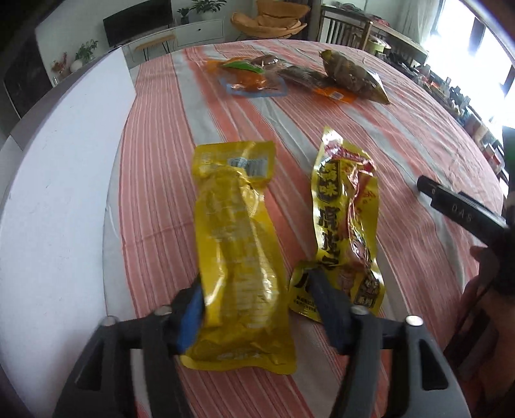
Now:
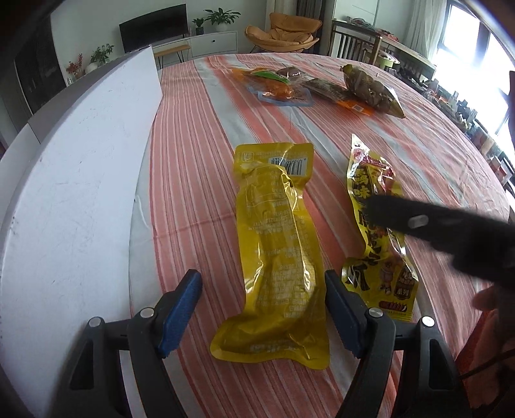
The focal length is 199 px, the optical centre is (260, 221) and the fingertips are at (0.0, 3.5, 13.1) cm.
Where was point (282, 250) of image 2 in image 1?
[241, 259]
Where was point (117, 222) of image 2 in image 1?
[88, 235]
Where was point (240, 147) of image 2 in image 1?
[199, 148]
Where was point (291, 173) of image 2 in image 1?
[252, 174]
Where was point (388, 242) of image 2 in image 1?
[348, 246]
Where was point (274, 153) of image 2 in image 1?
[234, 154]
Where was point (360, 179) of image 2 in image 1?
[328, 175]
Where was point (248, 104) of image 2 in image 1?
[218, 99]
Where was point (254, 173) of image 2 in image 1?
[212, 177]
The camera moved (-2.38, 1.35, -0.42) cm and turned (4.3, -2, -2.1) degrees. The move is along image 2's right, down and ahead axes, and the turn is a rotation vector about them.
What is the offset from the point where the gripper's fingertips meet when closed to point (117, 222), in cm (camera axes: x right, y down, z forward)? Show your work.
In image 1: (88, 235)
Lens distortion: too large to triangulate
Depth by eye ~ 11.7 cm
Right of the camera ~ -10.4 cm
Down from the camera ~ 0.0 cm
From the fingertips = (right, down, depth) - fingertips = (-10.4, 0.0, 11.7) - (0.0, 3.5, 13.1) = (-10.4, -3.5, -1.4) cm
Would the fingertips close on that exact spot? no
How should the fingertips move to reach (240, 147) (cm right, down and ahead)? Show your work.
In image 1: (199, 148)
Lens distortion: too large to triangulate
Depth by eye ~ 15.3 cm
Right of the camera ~ -1.6 cm
Down from the camera ~ -6.0 cm
From the fingertips = (right, down, depth) - fingertips = (-1.6, -6.0, 15.3) - (0.0, 3.5, 13.1) = (-1.6, -9.5, 2.2) cm
Would the fingertips close on that exact spot? no
